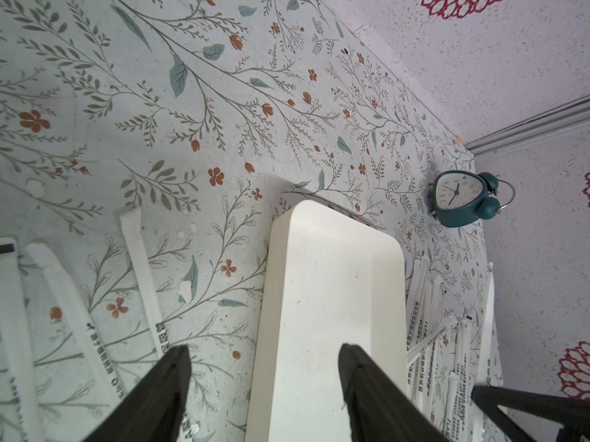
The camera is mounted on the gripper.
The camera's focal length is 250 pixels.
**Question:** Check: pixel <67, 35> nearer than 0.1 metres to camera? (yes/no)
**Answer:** No

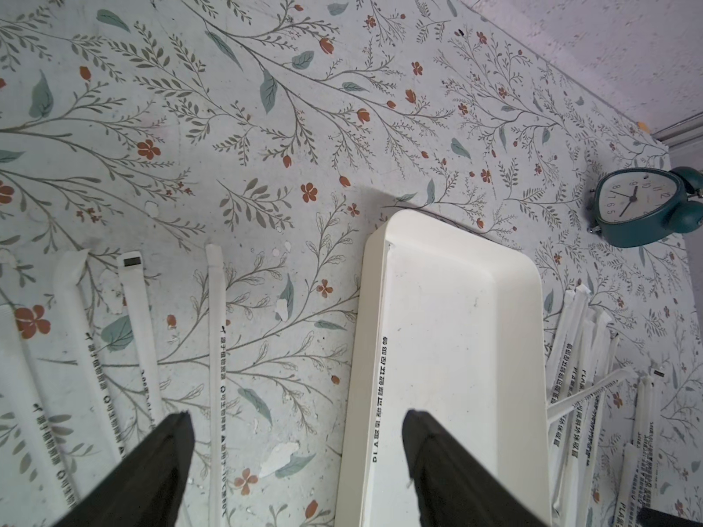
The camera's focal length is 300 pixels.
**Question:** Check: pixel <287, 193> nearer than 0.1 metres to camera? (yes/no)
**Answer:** No

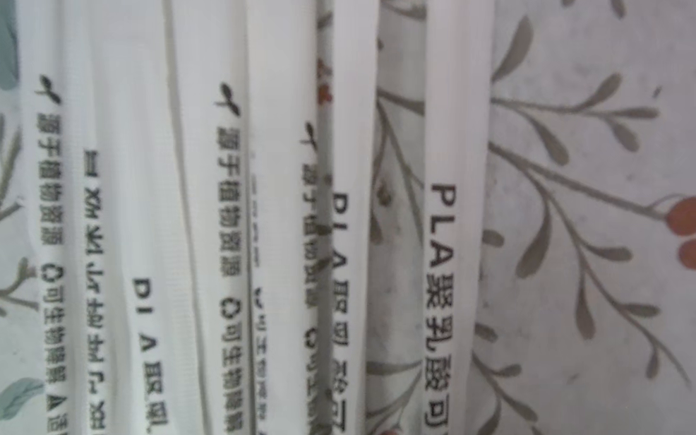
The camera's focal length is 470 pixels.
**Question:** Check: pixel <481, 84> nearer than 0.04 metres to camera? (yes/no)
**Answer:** No

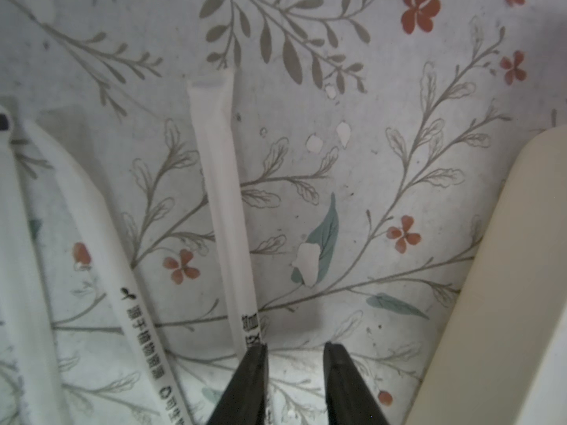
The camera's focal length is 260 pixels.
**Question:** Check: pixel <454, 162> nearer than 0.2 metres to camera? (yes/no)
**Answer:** Yes

